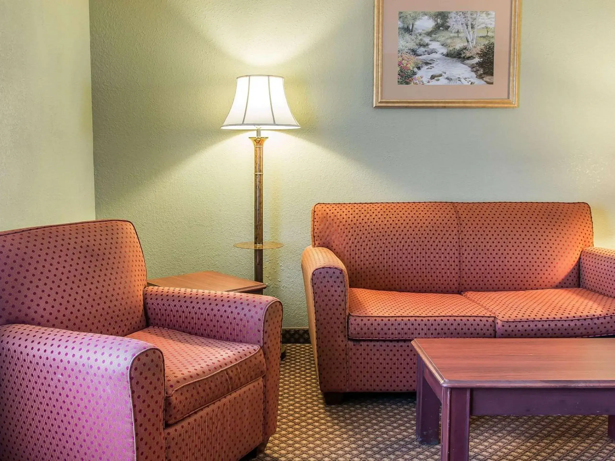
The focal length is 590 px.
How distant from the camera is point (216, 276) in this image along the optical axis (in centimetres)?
322

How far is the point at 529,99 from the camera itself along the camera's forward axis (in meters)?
3.52

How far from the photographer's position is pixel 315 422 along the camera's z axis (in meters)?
2.47

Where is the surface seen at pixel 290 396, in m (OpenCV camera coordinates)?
(-0.08, 0.78, 2.76)

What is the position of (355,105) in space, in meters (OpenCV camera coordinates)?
(0.29, -0.75, 3.51)

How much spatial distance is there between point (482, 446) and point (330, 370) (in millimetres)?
712

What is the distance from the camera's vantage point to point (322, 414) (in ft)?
8.39

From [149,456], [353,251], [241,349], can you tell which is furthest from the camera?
[353,251]

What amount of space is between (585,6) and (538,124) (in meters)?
0.73

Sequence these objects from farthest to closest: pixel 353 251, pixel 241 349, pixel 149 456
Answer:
pixel 353 251
pixel 241 349
pixel 149 456

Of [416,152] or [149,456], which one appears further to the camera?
[416,152]

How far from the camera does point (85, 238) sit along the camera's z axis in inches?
86.8

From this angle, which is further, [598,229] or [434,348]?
[598,229]

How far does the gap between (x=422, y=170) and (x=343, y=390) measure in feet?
4.99

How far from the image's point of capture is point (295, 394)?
110 inches

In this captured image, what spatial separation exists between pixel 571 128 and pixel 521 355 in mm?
2001

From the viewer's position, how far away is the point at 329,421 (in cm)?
248

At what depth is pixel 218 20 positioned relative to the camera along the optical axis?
3.48 meters

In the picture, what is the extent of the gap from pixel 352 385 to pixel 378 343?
225 mm

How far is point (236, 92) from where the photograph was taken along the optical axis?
10.5 ft

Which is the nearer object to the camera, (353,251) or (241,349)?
(241,349)

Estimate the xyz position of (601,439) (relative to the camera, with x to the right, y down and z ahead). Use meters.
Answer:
(1.16, 0.83, 2.31)

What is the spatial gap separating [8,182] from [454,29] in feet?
8.36
